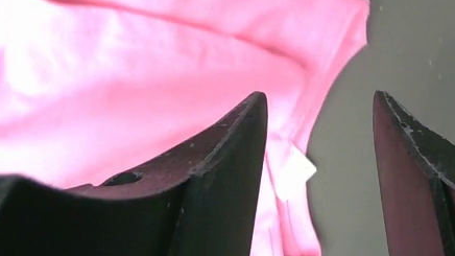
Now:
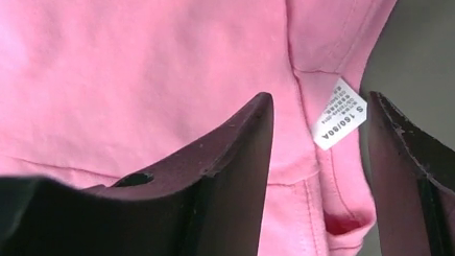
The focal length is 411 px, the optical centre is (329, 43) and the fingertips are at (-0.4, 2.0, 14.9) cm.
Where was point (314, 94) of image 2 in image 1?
[275, 154]
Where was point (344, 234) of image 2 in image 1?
out of view
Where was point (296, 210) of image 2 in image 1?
[264, 250]
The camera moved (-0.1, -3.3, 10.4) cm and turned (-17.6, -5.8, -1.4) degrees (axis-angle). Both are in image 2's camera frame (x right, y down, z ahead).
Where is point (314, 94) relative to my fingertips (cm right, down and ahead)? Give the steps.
In image 1: (275, 154)
Lens distortion: small
Corrected for the turn = (275, 154) rotated by (17.6, 5.8, 1.4) degrees = (317, 24)
Parallax in y = 24 − 94 = -70 px
Pixels from centre = 24 − 43 = -19 px
Depth = (focal length × move down − pixels from centre × move ahead) ÷ parallax = (411 × (-3.3) − (-19) × 10.4) ÷ (-70) = (-1356.3 − (-197.6)) ÷ (-70) = -1158.7 ÷ (-70) = 16.6 cm
Right of the camera = (x − centre x) × depth ÷ focal length = (314 − 329) × 16.6 ÷ 411 = -0.6 cm
Down from the camera = (y − centre y) × depth ÷ focal length = (94 − 43) × 16.6 ÷ 411 = 2.1 cm
From the fingertips = (right, down, depth) − fingertips = (-0.6, 2.1, 16.6) − (-0.4, 2.0, 14.9) = (-0.2, 0.1, 1.7) cm
Between the fingers? maybe
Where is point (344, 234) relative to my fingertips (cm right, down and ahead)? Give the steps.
In image 1: out of view, so can't triangulate
Estimated depth ≈ 20.9 cm
Right of the camera = (x − centre x) × depth ÷ focal length = (344 − 329) × 20.9 ÷ 411 = 0.8 cm
Down from the camera = (y − centre y) × depth ÷ focal length = (234 − 43) × 20.9 ÷ 411 = 9.7 cm
From the fingertips = (right, down, depth) − fingertips = (0.8, 9.7, 20.9) − (-0.4, 2.0, 14.9) = (1.2, 7.7, 6.0) cm
Between the fingers? no
